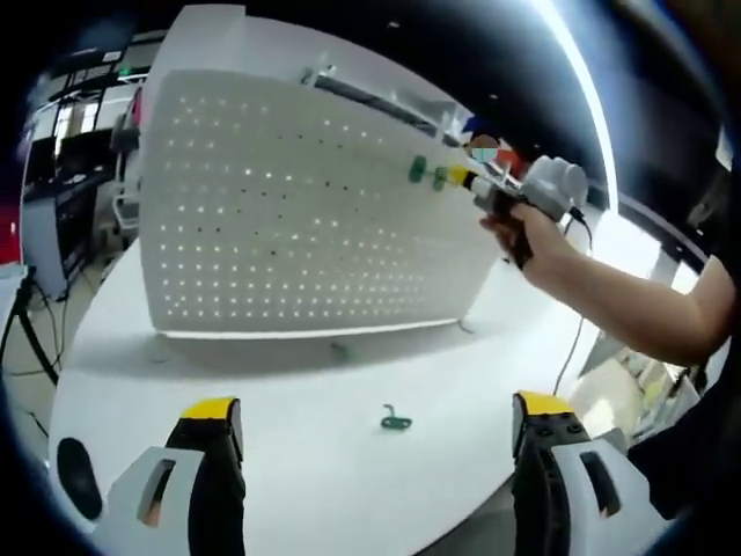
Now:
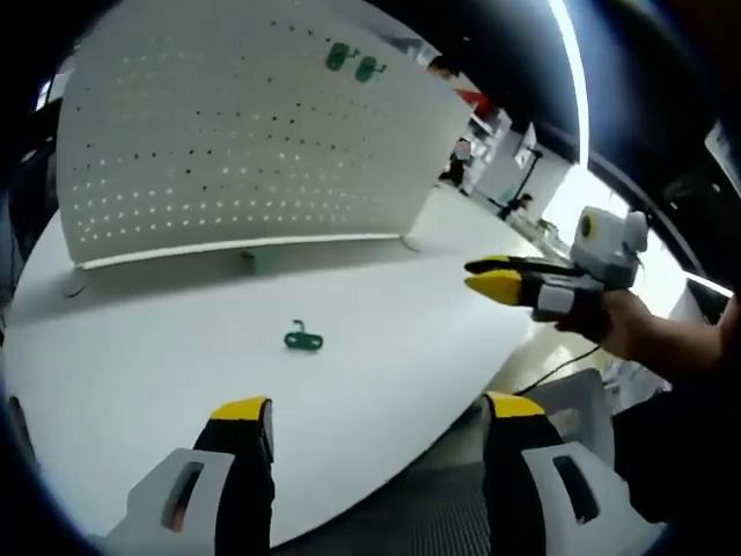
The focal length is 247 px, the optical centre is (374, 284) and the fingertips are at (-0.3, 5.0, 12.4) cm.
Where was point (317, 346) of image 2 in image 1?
[406, 427]
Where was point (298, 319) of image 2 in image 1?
[387, 403]
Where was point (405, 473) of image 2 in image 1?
[468, 520]
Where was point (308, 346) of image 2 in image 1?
[398, 428]
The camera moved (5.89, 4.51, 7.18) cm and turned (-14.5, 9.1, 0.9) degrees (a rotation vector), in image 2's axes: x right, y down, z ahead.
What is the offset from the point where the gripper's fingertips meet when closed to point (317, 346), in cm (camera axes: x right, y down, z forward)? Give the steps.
Match in image 1: (406, 427)
Lens distortion: too large to triangulate
Estimated depth: about 26.8 cm
Right of the camera: about -6.4 cm
Down from the camera: about 7.1 cm
From the fingertips = (right, down, depth) - fingertips = (-6.4, 7.1, 26.8) - (-0.3, 5.0, 12.4) = (-6.1, 2.1, 14.4) cm
Between the fingers? no
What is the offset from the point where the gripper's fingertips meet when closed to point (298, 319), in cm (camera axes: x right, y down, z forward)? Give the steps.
Match in image 1: (387, 403)
Lens distortion: too large to triangulate
Estimated depth: about 29.7 cm
Right of the camera: about -9.6 cm
Down from the camera: about 4.4 cm
From the fingertips = (right, down, depth) - fingertips = (-9.6, 4.4, 29.7) - (-0.3, 5.0, 12.4) = (-9.3, -0.6, 17.3) cm
Between the fingers? no
